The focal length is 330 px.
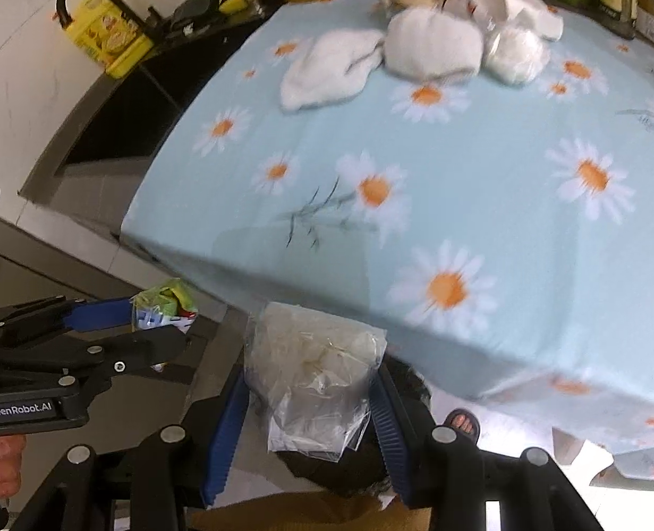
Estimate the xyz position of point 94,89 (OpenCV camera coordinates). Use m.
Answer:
(-0.522, -0.427, 0.530)

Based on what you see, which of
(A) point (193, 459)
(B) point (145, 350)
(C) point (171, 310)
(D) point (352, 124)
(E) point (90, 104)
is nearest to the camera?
(A) point (193, 459)

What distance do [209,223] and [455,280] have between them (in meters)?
0.175

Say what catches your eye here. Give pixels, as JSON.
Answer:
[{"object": "yellow oil jug", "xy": [108, 33]}, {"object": "crumpled clear plastic bag", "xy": [315, 367]}]

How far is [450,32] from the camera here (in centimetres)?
17.9

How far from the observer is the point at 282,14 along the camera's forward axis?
371mm

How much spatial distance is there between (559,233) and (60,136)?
83.3 centimetres

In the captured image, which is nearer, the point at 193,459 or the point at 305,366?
the point at 193,459

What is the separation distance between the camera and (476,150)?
0.608 ft

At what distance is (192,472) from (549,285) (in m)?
0.172

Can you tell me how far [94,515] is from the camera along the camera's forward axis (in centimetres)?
4.1

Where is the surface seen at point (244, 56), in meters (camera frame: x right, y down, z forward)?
(-0.096, -0.264, 0.337)

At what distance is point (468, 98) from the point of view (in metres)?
0.204

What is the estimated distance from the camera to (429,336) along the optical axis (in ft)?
0.537

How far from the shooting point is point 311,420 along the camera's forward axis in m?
0.104

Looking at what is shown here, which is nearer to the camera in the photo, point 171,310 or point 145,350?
point 145,350

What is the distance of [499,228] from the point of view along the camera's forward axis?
162 mm

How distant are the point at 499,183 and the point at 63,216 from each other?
2.681 ft
